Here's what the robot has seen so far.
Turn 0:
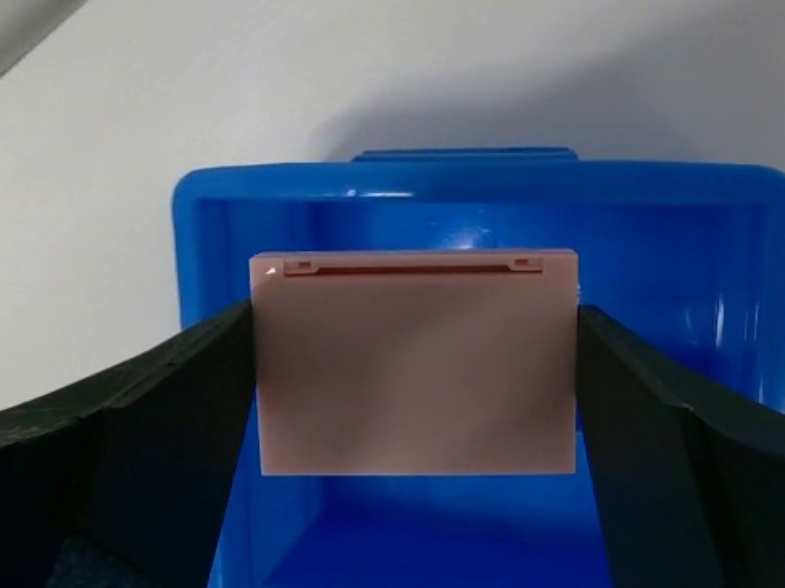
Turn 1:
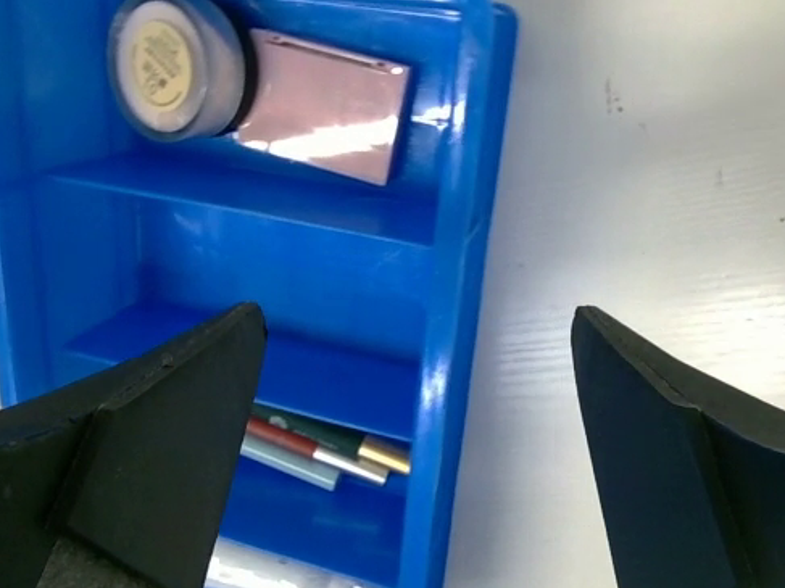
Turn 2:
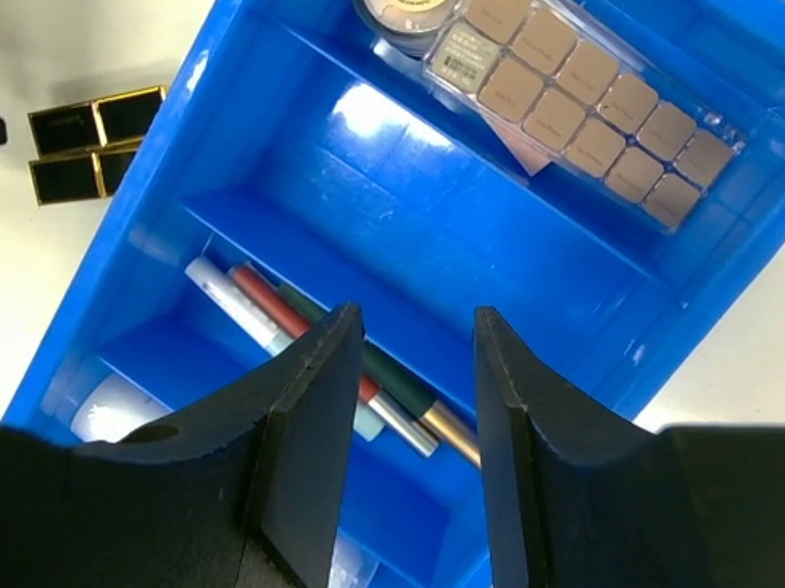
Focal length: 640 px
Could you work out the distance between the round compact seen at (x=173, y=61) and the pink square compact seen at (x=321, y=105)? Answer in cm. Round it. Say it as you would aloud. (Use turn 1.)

Six centimetres

